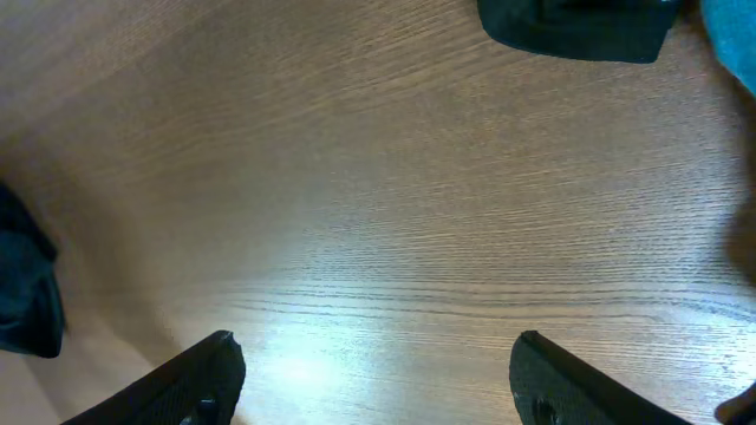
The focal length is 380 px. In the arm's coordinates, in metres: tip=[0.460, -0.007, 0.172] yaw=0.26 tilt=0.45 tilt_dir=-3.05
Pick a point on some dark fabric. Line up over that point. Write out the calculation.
Dark fabric: at (592, 30)
Where the gripper would land: (495, 178)
Error right in the picture ~ 0.040 m
Error up in the picture ~ 0.084 m
Picture right, in the arm's axes = (cos(yaw), sin(yaw)) = (cos(0.26), sin(0.26)) = (0.966, 0.257)
Picture up, in the arm's axes = (-sin(yaw), cos(yaw)) = (-0.257, 0.966)
Move = error right * picture right + error up * picture up = 0.040 * (0.966, 0.257) + 0.084 * (-0.257, 0.966) = (0.017, 0.091) m
New position = tip + move = (0.460, -0.007) + (0.017, 0.091) = (0.477, 0.084) m
Distance to move = sqrt(0.017**2 + 0.091**2) = 0.093 m
Lined up before the move (within 0.02 m)? 0.093 >= 0.02, so no
